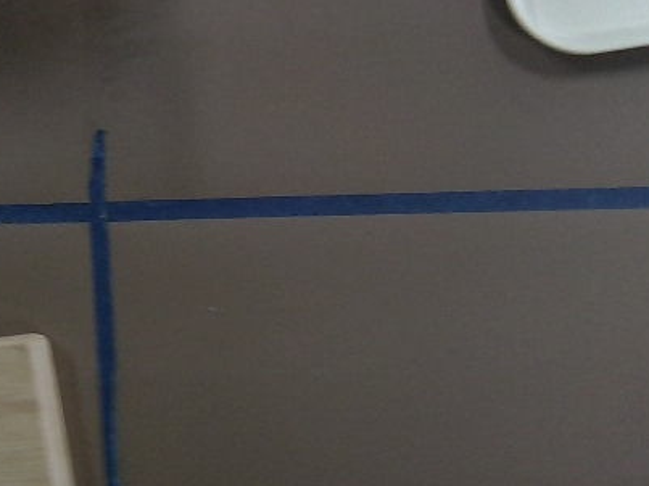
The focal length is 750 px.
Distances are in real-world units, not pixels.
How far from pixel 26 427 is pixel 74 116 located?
6.18 inches

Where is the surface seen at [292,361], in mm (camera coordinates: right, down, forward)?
(-16, 59, 378)

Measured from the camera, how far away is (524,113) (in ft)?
1.210

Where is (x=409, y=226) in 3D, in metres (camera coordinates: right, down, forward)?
(0.042, -0.008, 0.373)

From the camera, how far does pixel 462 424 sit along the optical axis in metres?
0.377

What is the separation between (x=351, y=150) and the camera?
0.372m

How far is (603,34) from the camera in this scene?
364 millimetres

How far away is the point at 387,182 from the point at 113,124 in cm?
14.2

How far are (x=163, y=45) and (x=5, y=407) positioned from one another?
0.196m

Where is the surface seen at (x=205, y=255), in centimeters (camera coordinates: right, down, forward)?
(-6.0, 0.6, 37.7)

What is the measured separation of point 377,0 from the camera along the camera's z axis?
1.208 feet

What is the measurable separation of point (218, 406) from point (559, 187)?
0.658 ft

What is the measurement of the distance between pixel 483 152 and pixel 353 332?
110mm

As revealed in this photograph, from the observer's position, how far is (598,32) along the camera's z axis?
364mm

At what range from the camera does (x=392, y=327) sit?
0.376 meters

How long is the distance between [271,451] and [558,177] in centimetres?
19.6

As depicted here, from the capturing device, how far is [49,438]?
366mm

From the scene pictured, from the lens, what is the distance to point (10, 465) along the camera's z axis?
0.365 metres
